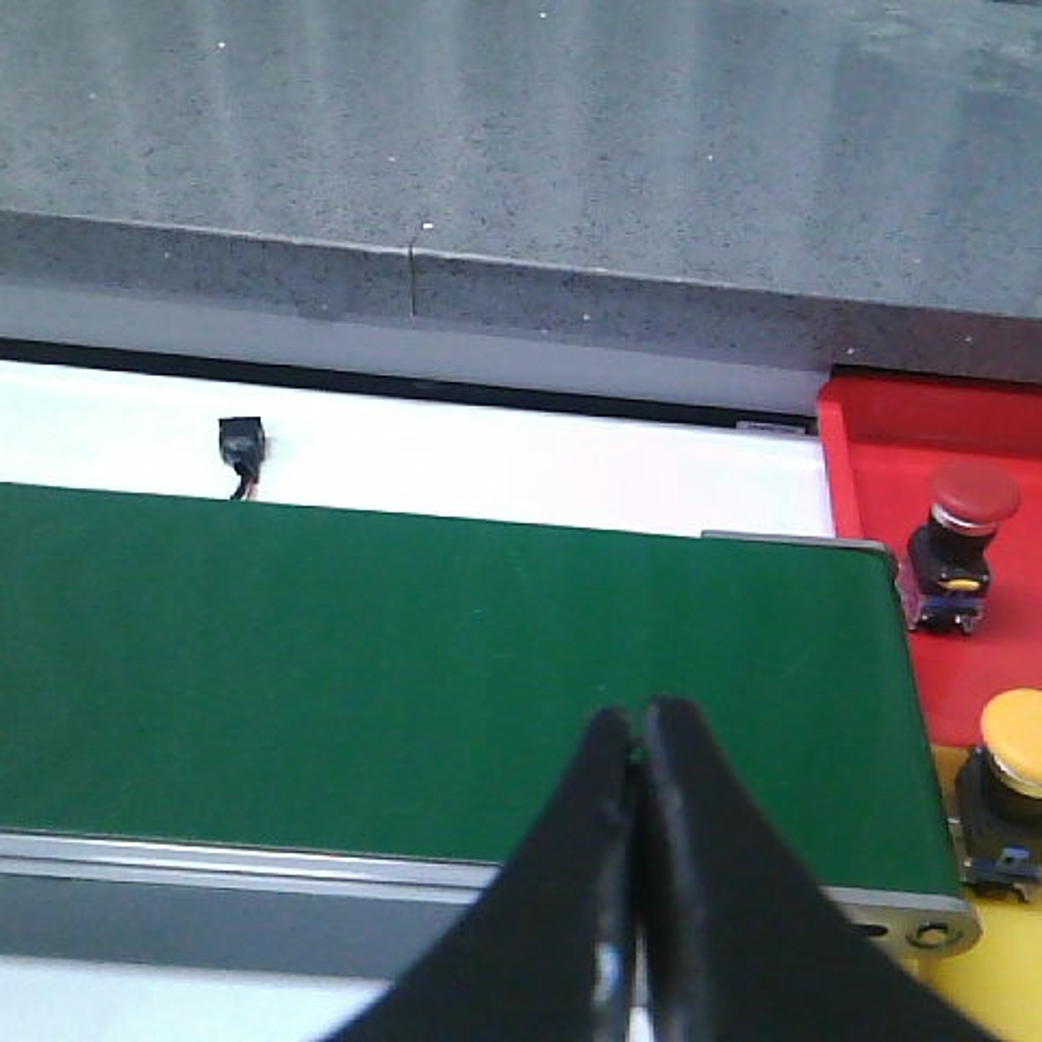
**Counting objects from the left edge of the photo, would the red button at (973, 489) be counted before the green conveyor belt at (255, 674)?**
no

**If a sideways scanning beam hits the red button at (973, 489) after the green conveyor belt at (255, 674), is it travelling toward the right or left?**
right

